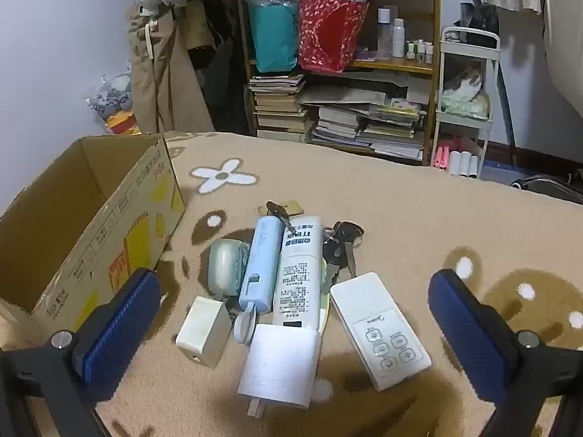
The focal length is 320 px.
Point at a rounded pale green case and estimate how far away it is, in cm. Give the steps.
Location: (226, 265)
Edges: (207, 266), (244, 271)
Size in pixels = sqrt((244 - 207)**2 + (271 - 266)**2) = 37 px
True size ~ 3.3 cm
Depth = focal length * true size / size in pixels = 320 * 3.3 / 37 = 28.5 cm
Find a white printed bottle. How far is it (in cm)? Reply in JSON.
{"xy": [301, 275], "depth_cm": 27.8}
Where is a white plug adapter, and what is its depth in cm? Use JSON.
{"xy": [280, 368], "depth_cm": 20.1}
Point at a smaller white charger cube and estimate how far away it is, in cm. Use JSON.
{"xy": [203, 329], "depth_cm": 21.7}
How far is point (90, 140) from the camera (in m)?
0.354
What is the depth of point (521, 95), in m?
1.007
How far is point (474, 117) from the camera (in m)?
0.870
